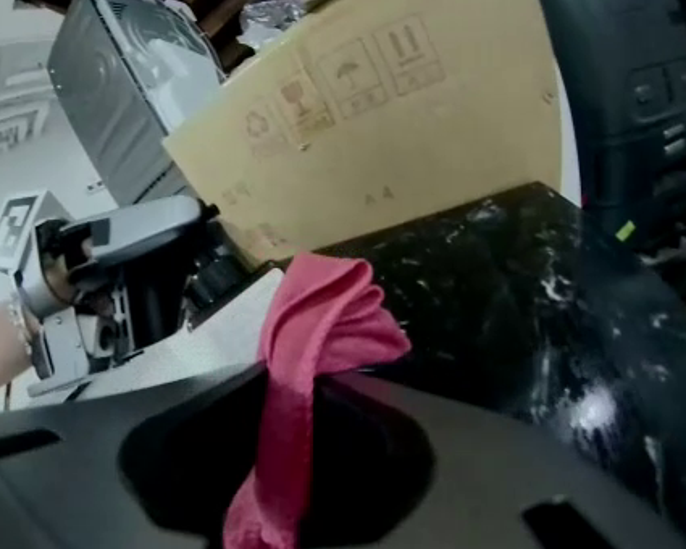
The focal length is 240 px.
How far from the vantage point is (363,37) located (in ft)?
0.557

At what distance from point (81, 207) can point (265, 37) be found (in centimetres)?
245.9

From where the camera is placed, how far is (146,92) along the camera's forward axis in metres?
0.452

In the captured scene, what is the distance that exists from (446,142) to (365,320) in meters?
0.227

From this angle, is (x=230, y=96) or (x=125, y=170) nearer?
(x=230, y=96)

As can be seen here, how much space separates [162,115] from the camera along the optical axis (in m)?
0.500

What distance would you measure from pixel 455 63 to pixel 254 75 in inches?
8.17

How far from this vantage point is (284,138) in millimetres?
250

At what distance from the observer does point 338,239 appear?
1.153 feet

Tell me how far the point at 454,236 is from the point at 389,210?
9.3cm

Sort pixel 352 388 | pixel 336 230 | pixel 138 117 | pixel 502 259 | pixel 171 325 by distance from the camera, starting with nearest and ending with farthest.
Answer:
1. pixel 352 388
2. pixel 171 325
3. pixel 502 259
4. pixel 336 230
5. pixel 138 117

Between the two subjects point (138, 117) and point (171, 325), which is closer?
point (171, 325)

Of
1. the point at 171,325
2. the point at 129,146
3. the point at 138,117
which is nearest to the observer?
the point at 171,325

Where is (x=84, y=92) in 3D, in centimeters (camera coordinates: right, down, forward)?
(-90.2, -65.2, 41.4)

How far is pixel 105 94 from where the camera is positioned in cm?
42.8

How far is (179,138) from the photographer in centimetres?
26.2

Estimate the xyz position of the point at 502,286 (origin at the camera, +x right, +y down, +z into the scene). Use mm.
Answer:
(115, 11, 169)

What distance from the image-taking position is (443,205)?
0.293 meters

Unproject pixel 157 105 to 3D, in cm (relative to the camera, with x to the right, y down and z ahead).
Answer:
(-53.4, -50.3, 48.3)

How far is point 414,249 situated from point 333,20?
0.792ft

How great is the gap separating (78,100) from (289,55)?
3.440 ft

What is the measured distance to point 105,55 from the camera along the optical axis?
0.346 meters

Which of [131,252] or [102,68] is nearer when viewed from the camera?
[131,252]
